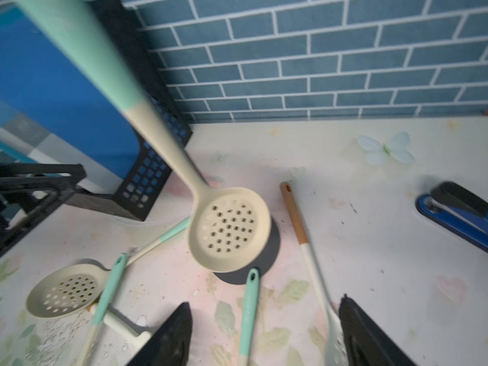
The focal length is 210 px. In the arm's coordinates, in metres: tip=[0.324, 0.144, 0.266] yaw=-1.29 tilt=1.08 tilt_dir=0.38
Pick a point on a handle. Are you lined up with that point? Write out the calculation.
Handle: at (251, 292)
Spot straight below the gripper: (295, 334)
Error right in the image ≈ -0.064 m
Error up in the image ≈ 0.051 m
Image right, in the arm's axes = (cos(yaw), sin(yaw)) = (cos(-1.29), sin(-1.29)) = (0.277, -0.961)
Image up, in the arm's axes = (-sin(yaw), cos(yaw)) = (0.961, 0.277)
Move = error right × image right + error up × image up = -0.064 × (0.277, -0.961) + 0.051 × (0.961, 0.277) = (0.031, 0.076) m
Goal = tip + move = (0.324, 0.144) + (0.031, 0.076) = (0.355, 0.220) m
Distance to move = √(0.031² + 0.076²) = 0.082 m
Lined up (within 0.02 m)? 0.082 ≥ 0.02, so no
